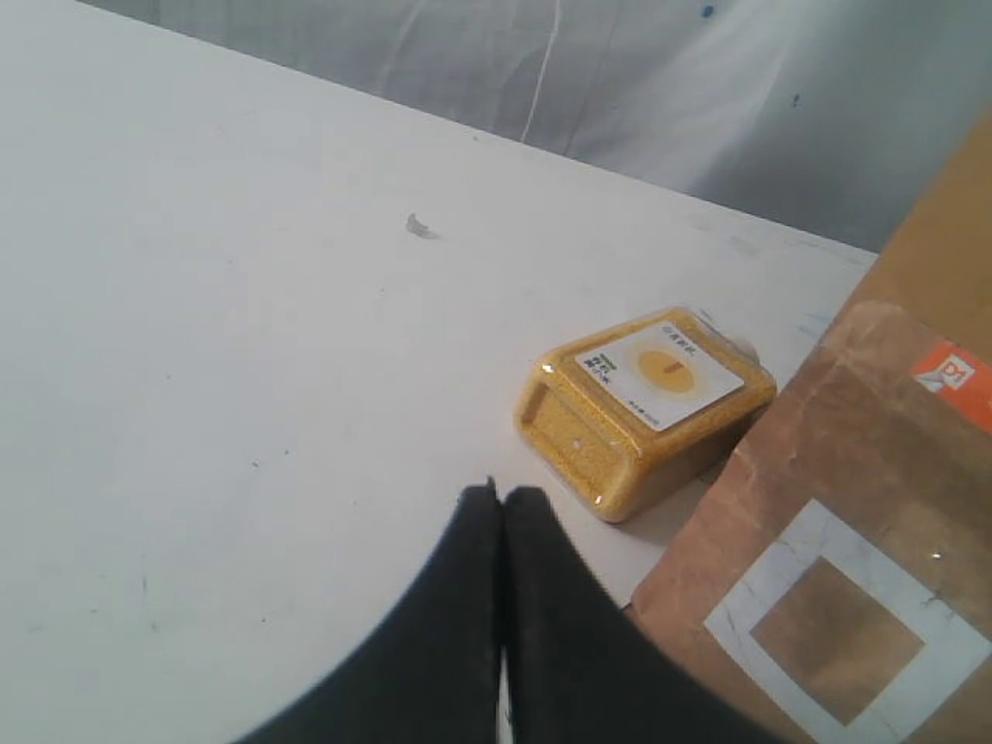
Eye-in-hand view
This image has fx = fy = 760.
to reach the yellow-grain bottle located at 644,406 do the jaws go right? yep
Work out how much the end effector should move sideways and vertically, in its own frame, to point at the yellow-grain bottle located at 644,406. right by 72 millimeters and down by 90 millimeters
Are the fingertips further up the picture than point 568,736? yep
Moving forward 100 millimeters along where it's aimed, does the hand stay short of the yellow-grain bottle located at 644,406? yep
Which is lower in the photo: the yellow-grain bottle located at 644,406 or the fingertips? the fingertips
